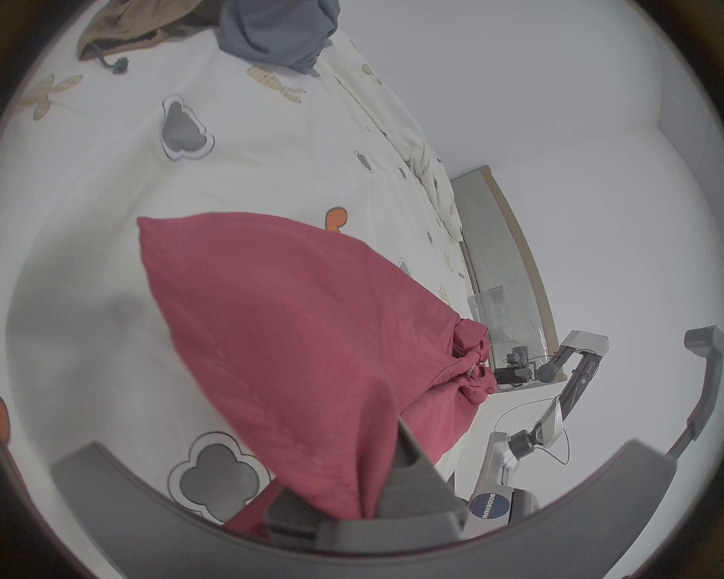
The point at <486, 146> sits 101.5 centimeters from the camera.
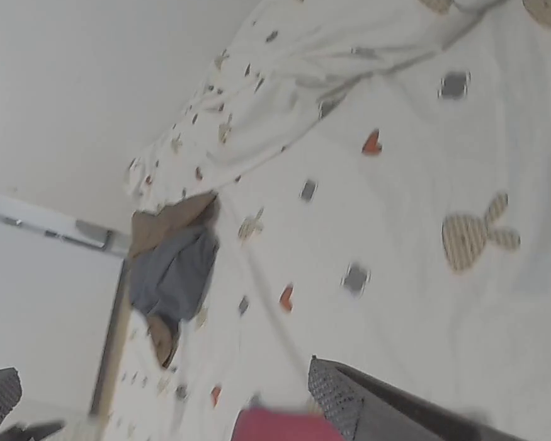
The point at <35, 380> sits 221.4 centimeters from the camera.
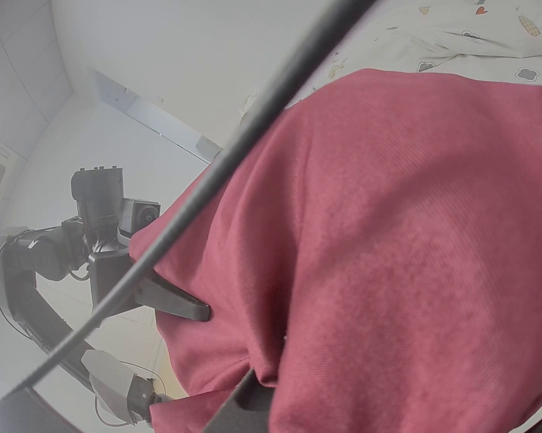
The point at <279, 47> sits 98.2 centimeters from the camera.
